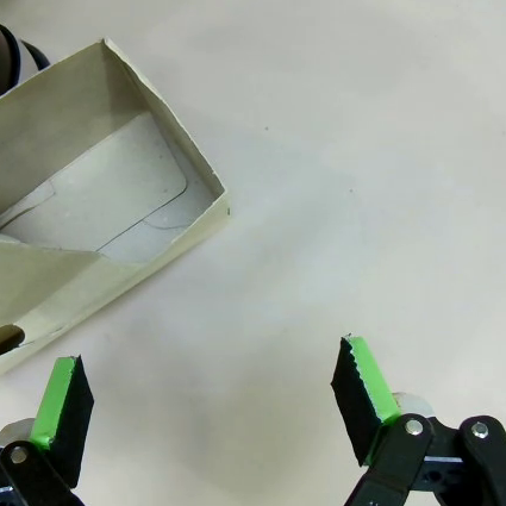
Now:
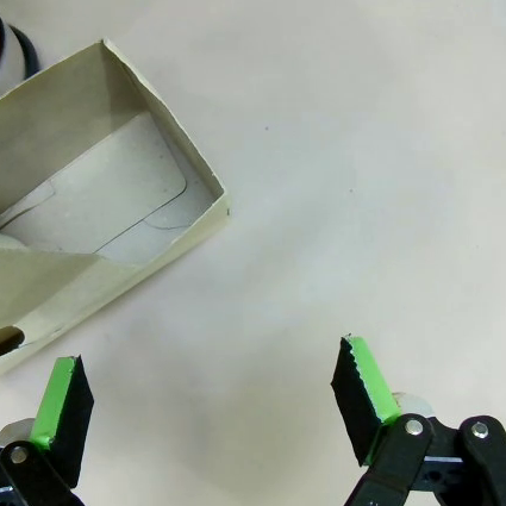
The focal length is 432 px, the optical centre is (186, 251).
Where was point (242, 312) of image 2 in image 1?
[242, 312]
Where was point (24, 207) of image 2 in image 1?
[25, 207]
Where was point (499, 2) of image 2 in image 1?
[499, 2]
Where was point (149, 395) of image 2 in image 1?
[149, 395]
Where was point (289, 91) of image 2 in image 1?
[289, 91]
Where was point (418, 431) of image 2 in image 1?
on the gripper
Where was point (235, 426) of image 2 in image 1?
[235, 426]
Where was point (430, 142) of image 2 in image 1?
[430, 141]
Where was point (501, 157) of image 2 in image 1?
[501, 157]
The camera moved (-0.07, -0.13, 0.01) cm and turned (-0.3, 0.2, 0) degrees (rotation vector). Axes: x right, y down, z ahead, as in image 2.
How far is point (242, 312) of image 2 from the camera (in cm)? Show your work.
Match in image 1: (242, 312)
Lens distortion: small
With the camera's turn undone = (242, 312) rotated by (0.3, -0.2, 0) degrees = (240, 310)
Disparity in x = 240 - 242 = -2 px, too small to triangulate
Estimated depth ≈ 23.5 cm
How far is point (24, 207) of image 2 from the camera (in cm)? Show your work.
Match in image 1: (25, 207)
Lens distortion: too large to triangulate
Estimated depth ≈ 25.5 cm
